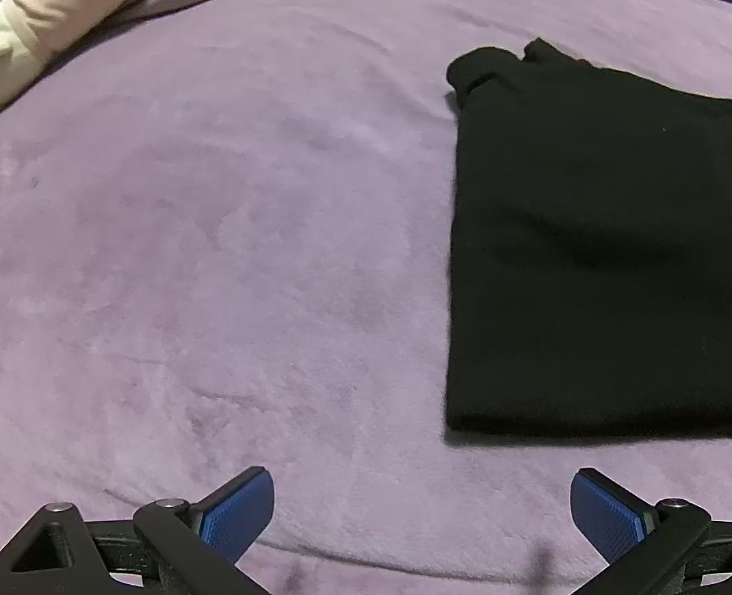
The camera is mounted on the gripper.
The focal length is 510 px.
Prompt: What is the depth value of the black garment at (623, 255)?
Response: The distance from the camera to the black garment at (623, 255) is 193 millimeters.

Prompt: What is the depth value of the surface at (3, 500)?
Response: The distance from the camera to the surface at (3, 500) is 171 millimeters.

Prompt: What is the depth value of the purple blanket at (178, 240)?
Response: The distance from the camera to the purple blanket at (178, 240) is 244 millimeters.

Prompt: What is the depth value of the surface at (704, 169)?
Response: The distance from the camera to the surface at (704, 169) is 221 millimeters.

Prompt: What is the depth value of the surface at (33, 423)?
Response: The distance from the camera to the surface at (33, 423) is 191 millimeters.

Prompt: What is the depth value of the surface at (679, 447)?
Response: The distance from the camera to the surface at (679, 447) is 147 millimeters.

